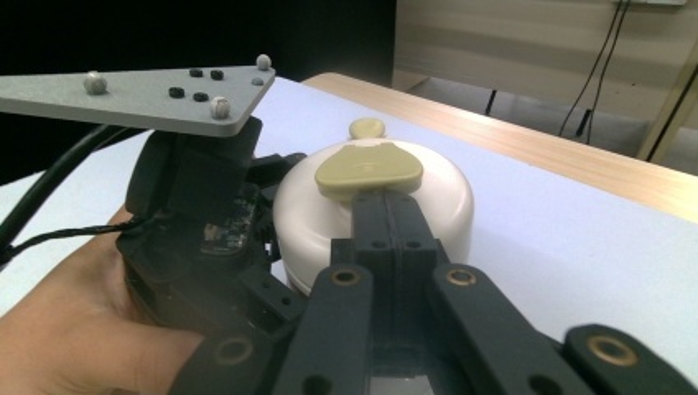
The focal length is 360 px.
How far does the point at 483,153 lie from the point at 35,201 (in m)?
0.332

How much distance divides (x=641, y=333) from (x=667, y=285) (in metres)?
0.046

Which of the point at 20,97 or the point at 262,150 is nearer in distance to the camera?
the point at 20,97

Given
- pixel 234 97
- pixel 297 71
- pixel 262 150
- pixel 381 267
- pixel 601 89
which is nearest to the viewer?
pixel 381 267

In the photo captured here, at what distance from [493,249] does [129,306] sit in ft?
0.732

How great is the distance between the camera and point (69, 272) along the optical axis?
14.0 cm

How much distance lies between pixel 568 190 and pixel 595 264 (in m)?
0.080

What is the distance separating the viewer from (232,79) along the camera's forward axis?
4.98 inches

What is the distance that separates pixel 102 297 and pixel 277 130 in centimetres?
30.9

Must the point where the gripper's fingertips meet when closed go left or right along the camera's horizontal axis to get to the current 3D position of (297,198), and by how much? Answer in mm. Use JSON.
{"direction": "left", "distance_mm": 26}

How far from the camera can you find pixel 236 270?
0.130 m

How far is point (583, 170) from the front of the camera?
352 millimetres

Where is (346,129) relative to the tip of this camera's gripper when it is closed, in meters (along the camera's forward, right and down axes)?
(0.297, -0.011, -0.084)

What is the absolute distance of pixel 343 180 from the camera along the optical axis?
0.341ft

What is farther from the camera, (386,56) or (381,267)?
(386,56)

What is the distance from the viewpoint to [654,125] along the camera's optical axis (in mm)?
1164

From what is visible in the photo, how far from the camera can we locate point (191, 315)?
0.116m

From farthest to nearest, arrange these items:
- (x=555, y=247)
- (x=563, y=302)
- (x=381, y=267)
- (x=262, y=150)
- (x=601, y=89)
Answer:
(x=601, y=89)
(x=262, y=150)
(x=555, y=247)
(x=563, y=302)
(x=381, y=267)

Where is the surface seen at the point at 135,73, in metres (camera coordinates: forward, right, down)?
(0.115, -0.069, -0.040)

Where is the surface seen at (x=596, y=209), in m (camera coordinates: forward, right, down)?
(0.277, 0.193, 0.010)

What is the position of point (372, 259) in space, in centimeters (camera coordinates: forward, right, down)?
(7.7, 0.5, 1.3)

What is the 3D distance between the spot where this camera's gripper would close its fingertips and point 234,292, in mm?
57

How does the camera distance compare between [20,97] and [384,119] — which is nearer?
[20,97]

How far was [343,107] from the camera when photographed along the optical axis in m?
0.453

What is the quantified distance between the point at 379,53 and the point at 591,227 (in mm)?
1198

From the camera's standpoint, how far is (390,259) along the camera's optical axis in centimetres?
7.7

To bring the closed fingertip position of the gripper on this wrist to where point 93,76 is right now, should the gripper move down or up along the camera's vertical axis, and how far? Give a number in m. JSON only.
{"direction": "up", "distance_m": 0.039}
